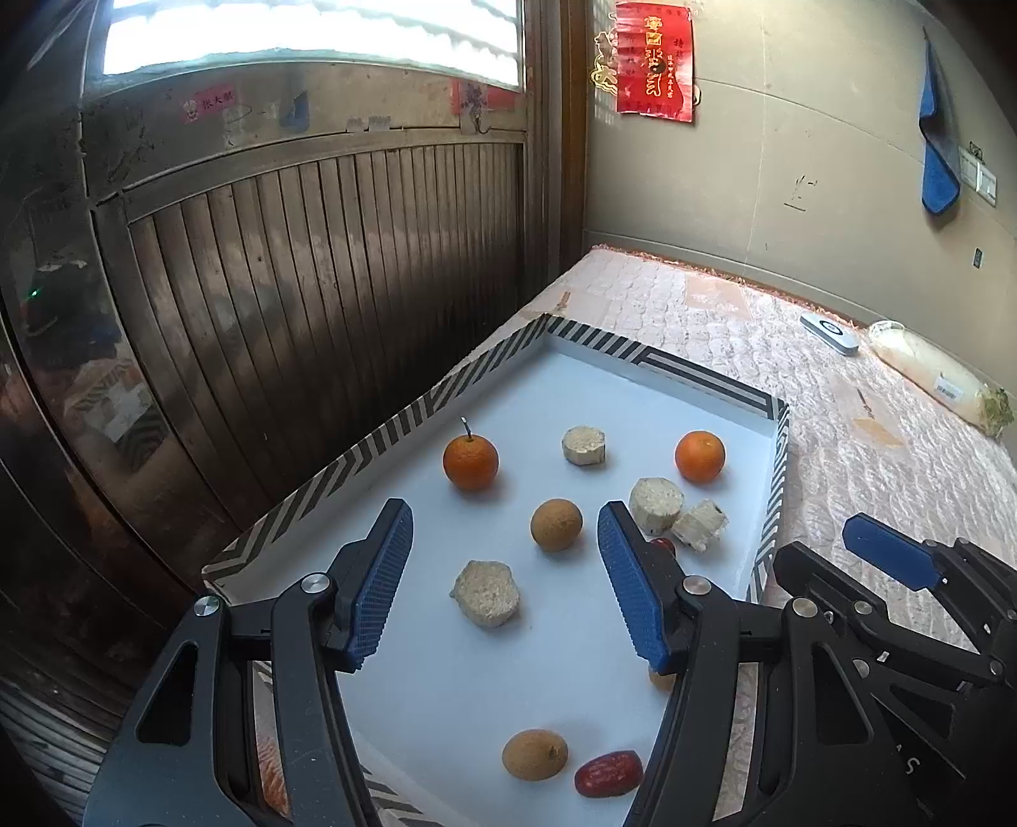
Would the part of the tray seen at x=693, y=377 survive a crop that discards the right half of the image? No
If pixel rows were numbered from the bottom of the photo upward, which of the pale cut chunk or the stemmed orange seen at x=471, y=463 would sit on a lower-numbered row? The pale cut chunk
